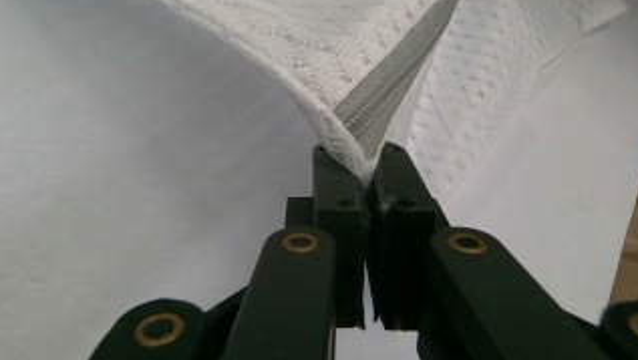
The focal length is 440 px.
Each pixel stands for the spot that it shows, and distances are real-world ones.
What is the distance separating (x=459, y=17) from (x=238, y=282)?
0.485 ft

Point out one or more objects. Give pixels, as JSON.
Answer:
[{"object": "zipper", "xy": [393, 87]}]

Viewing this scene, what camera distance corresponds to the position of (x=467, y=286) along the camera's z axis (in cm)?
6.1

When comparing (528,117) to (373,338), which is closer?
(373,338)

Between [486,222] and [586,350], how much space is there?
0.418 ft

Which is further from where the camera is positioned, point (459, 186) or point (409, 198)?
point (459, 186)

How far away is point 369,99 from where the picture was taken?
11.9 cm

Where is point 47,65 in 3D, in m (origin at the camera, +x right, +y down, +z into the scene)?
(-0.073, -0.031, 0.115)

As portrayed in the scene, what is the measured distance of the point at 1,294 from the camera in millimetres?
98

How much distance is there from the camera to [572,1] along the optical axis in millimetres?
248

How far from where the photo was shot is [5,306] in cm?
9.8

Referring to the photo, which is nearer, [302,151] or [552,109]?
[302,151]

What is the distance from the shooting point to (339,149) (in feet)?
0.321

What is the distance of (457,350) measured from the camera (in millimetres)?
67

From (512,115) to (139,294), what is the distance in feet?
0.556

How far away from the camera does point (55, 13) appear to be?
11.9cm

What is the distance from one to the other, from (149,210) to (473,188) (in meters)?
0.120

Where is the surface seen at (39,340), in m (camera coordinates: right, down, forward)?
(-0.065, 0.037, 0.100)
